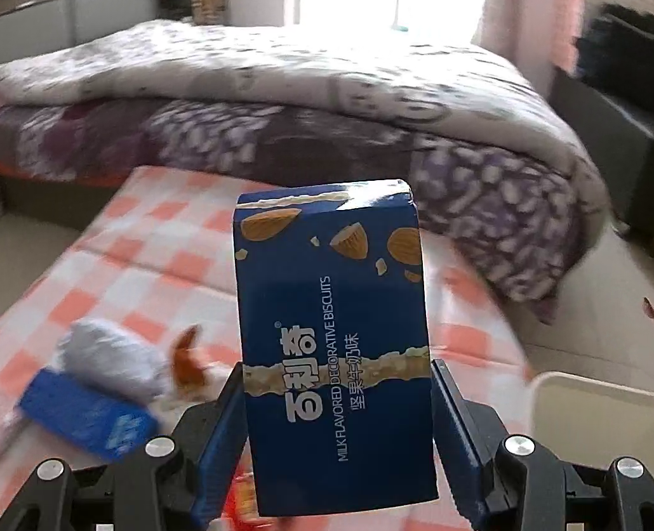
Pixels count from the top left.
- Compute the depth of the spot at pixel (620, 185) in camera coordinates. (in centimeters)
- 104.1 cm
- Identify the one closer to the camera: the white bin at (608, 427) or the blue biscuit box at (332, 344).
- the blue biscuit box
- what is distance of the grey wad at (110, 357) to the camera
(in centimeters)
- 29.4 cm
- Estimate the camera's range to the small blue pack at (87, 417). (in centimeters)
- 27.1 cm
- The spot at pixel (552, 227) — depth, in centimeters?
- 51.7 cm
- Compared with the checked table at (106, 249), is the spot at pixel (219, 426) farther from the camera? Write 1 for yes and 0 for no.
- 0
